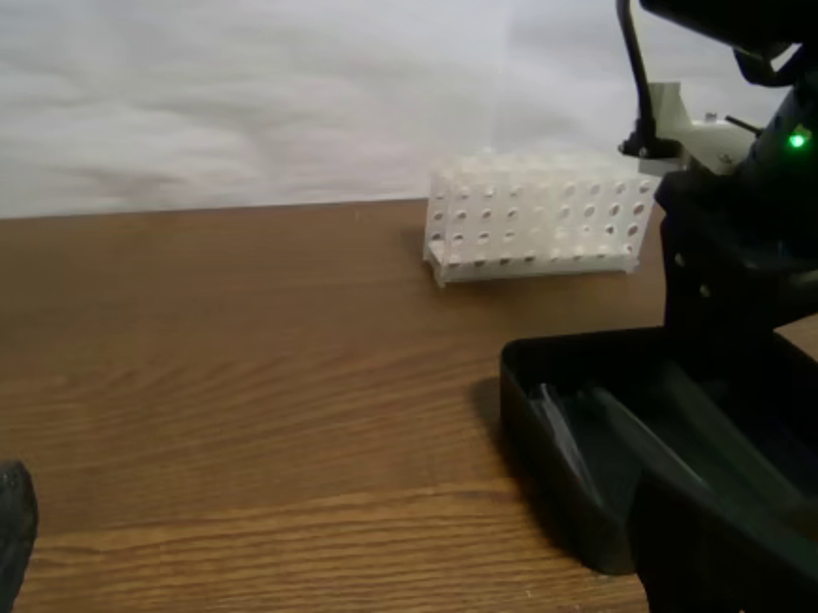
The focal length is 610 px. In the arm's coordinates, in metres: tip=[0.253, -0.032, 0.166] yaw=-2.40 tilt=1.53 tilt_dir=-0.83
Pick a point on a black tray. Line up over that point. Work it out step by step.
Black tray: at (756, 427)
Where the gripper would land: below the image
Offset right in the image ≈ 0.250 m
Offset up in the image ≈ 0.211 m
Image right, in the arm's axes = (cos(yaw), sin(yaw)) = (cos(-2.40), sin(-2.40)) = (-0.737, -0.675)
Image up, in the arm's axes = (-sin(yaw), cos(yaw)) = (0.675, -0.737)
Move = offset right * image right + offset up * image up = 0.250 * (-0.737, -0.675) + 0.211 * (0.675, -0.737) = (-0.042, -0.324) m
New position = tip + move = (0.253, -0.032) + (-0.042, -0.324) = (0.211, -0.356) m
Distance to move = sqrt((-0.042)^2 + (-0.324)^2) = 0.327 m
Lined up to begin with (within 0.02 m)? 0.327 >= 0.02, so no
